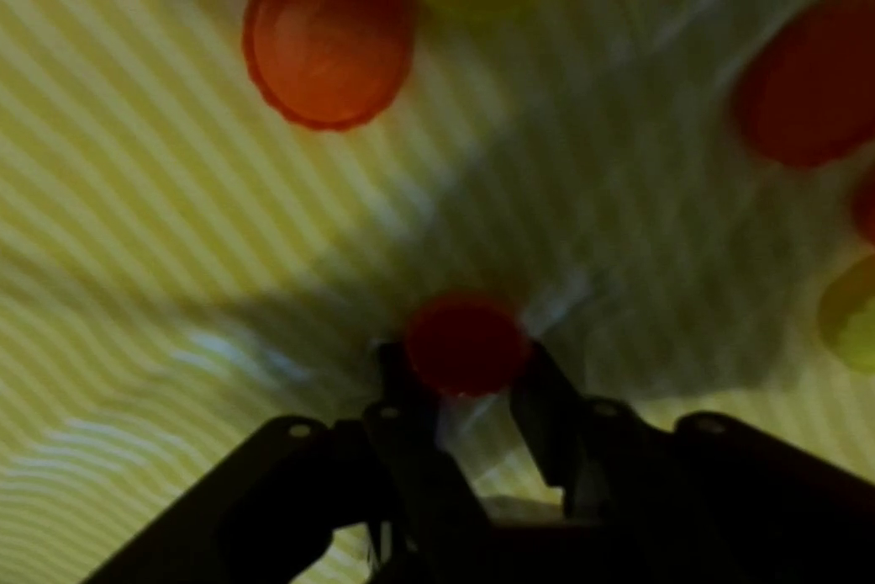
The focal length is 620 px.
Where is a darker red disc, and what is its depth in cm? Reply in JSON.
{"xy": [814, 93], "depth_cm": 11.6}
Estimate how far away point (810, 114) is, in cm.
11.9
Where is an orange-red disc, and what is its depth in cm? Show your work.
Location: (328, 62)
Opposite edges: (246, 65), (410, 65)
Size in the image = 410 - 246 = 164 px
Real size ~ 3.2 cm
Depth = focal length * real size / size in the image = 620 * 3.2 / 164 = 12.1 cm
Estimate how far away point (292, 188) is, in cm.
13.6
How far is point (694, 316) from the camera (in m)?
0.148
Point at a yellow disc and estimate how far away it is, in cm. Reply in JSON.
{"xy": [858, 315], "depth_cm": 14.3}
